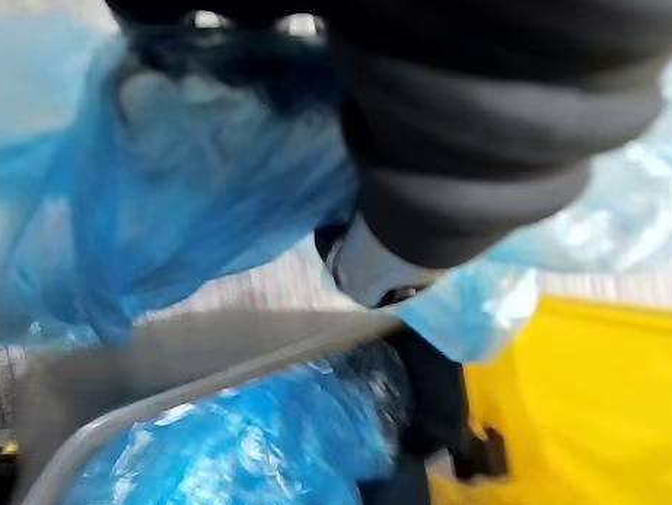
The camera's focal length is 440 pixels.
1. If you stretched a string from the spot at <239, 216> straight to the spot at <287, 16>, how long would it be, in cm? Write numbers in words.
four centimetres
2. What distance is the spot at <650, 405> from the camera at, in cm? Write numbers in words.
twenty-five centimetres
3. How far do you reckon the spot at <618, 98> is from the spot at <516, 264>, in cm? Write numbers in words.
seven centimetres
4. How much further from the camera does the spot at <239, 216> appear to be than the spot at <618, 98>, in cm? Write numbers in words.
five centimetres
5. In this picture, how far from the camera is the spot at <287, 16>, in cm? Write numbers in words.
eight centimetres
